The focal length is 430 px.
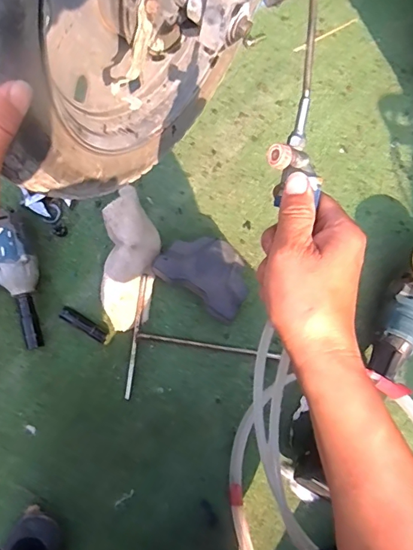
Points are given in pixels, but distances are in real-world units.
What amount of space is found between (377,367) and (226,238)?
11.31 inches

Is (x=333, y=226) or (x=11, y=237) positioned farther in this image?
(x=11, y=237)

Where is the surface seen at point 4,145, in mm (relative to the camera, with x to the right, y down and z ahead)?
(-131, -84, 280)

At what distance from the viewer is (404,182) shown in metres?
0.697

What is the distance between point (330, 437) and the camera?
0.285 meters

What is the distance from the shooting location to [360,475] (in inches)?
10.59

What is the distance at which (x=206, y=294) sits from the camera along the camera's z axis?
0.615 metres

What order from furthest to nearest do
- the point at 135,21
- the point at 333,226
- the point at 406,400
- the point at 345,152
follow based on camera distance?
the point at 345,152
the point at 406,400
the point at 135,21
the point at 333,226

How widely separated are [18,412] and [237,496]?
0.338 m

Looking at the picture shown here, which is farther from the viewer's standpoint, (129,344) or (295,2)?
(295,2)

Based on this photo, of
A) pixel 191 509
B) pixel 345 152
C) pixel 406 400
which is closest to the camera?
pixel 406 400

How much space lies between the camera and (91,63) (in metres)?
0.431

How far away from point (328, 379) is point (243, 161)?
1.602 feet

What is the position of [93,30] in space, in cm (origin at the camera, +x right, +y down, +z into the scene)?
(-10.2, -22.2, 39.2)

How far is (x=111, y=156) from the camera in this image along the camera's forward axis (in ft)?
1.486

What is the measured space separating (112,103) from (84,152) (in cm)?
10.4

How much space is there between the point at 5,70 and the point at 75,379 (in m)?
0.468

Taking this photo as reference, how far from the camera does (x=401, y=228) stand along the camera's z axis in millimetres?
683

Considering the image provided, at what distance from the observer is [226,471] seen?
24.12 inches

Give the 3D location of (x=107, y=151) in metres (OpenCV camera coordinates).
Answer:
(-0.102, -0.127, 0.445)

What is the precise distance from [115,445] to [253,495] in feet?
0.689

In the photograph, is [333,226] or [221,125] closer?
[333,226]

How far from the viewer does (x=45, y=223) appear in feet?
2.281
